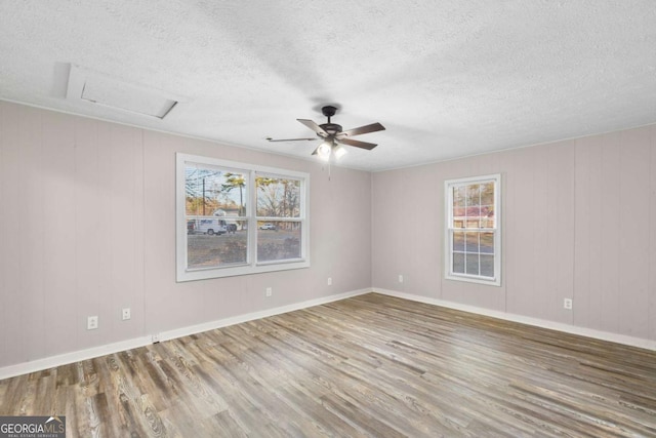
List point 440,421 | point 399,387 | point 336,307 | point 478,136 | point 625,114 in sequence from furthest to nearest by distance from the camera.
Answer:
point 336,307
point 478,136
point 625,114
point 399,387
point 440,421

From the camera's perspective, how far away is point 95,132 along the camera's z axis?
328 cm

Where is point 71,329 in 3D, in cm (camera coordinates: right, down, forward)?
(-258, 111, 310)

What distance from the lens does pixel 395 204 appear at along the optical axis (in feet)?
19.6

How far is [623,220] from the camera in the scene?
3619 mm

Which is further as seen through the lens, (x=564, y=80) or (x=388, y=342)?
(x=388, y=342)

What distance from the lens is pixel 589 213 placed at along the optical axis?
3.86 metres

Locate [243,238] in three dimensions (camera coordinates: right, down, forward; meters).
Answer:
(-1.23, 0.28, 4.49)

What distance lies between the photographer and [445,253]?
5223 mm

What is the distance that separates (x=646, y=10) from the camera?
1.60 m

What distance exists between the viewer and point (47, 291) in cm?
299

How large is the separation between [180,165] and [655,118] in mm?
5337

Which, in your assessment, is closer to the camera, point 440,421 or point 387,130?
point 440,421

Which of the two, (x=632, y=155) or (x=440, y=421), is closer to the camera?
(x=440, y=421)

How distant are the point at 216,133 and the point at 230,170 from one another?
0.63 m

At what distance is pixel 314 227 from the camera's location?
5309 mm

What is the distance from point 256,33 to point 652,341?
195 inches

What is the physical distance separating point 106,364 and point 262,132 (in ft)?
9.65

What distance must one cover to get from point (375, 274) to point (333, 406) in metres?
4.09

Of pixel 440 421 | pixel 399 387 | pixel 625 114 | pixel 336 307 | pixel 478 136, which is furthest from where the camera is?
pixel 336 307

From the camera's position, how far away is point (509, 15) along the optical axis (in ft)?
5.47

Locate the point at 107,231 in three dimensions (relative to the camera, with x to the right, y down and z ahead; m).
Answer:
(-2.39, 0.13, 3.34)

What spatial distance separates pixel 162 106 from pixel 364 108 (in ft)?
6.41
